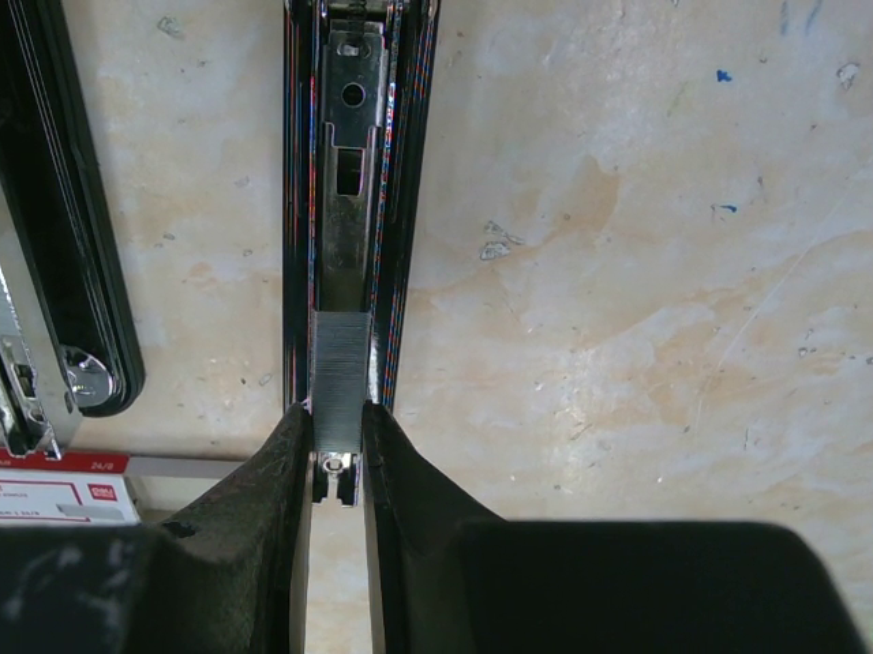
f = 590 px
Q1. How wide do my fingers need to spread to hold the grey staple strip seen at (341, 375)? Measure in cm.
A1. 1.3

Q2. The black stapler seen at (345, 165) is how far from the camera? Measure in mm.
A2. 123

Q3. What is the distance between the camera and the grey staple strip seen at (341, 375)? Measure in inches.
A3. 5.4

